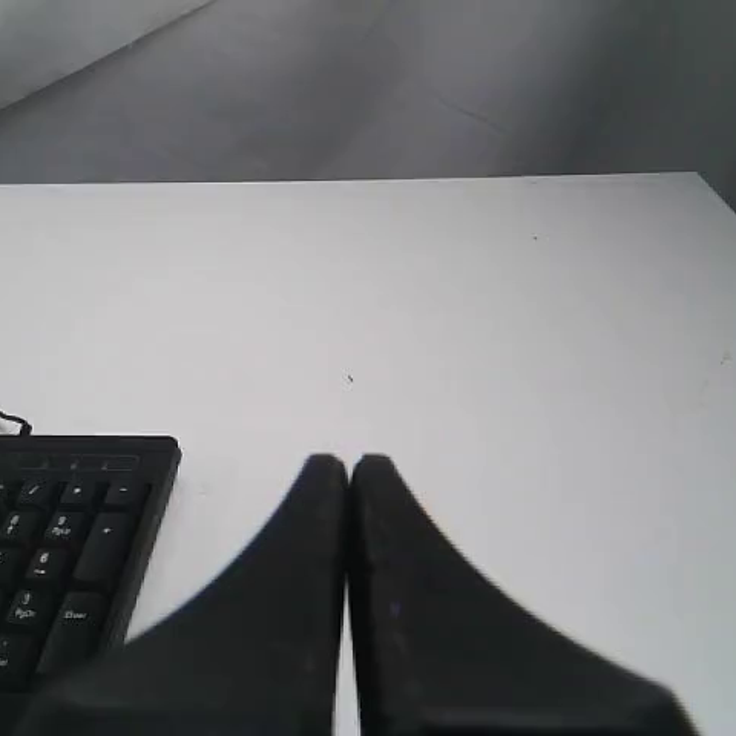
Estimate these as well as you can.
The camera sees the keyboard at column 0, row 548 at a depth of 0.312 metres.
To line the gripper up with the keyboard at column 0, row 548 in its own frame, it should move 0.138 metres to the left and 0.116 metres down.
